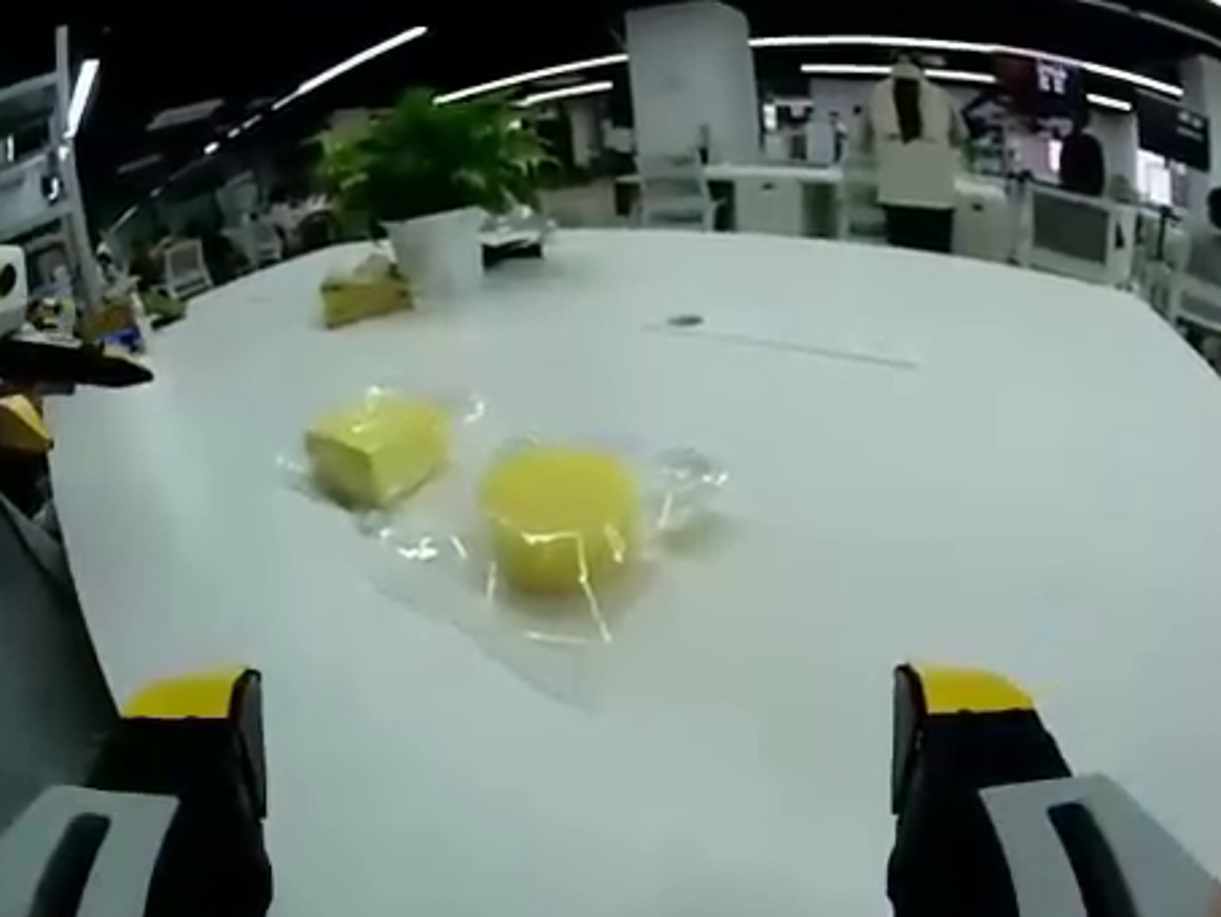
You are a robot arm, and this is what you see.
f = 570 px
As a diptych made by cutting this image in two, which panel omits the squarish yellow silicone block at (383, 447), right or left?

Right.

Taking max over x of the image's centre point and the squarish yellow silicone block at (383, 447), which would be picked, the object or the centre?

The centre.

Does the potted plant fail to be farther from the camera than the rounder yellow silicone block at (560, 509)?

No.

